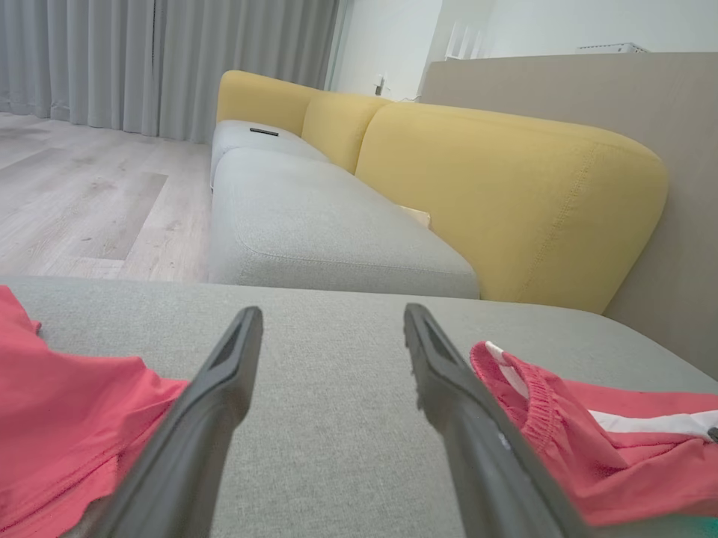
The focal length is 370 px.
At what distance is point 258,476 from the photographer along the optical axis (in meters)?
0.21

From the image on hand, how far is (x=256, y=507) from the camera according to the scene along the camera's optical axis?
0.639 feet

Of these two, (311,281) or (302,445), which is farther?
(311,281)

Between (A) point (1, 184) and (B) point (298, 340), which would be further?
(A) point (1, 184)

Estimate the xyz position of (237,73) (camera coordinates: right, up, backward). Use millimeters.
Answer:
(-893, 1441, -2657)

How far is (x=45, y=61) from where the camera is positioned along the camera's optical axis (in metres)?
2.76

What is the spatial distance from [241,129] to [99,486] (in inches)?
81.63

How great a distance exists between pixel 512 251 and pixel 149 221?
1377 millimetres

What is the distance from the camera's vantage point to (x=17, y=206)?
1.28m

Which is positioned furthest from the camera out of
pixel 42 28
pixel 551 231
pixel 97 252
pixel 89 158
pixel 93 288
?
pixel 42 28

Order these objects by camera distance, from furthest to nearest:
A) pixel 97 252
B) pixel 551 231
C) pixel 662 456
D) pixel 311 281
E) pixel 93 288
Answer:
pixel 97 252 → pixel 551 231 → pixel 311 281 → pixel 93 288 → pixel 662 456

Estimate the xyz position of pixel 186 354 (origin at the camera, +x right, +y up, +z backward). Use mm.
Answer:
(-142, -71, -287)

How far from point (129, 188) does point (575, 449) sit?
2.07 metres

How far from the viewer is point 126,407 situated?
0.21 m

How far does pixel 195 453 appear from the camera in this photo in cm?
5.8

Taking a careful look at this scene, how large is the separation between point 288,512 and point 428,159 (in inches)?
44.37

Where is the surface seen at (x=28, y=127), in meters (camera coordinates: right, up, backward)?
(-2.433, 1.057, -2.471)

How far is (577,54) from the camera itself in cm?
109.6

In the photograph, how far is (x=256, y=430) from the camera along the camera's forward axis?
0.788 ft

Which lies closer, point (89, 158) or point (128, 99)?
point (89, 158)

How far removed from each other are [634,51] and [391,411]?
119.8cm

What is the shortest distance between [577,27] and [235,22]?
2.82m

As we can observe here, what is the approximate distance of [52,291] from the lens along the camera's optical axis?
0.33 metres
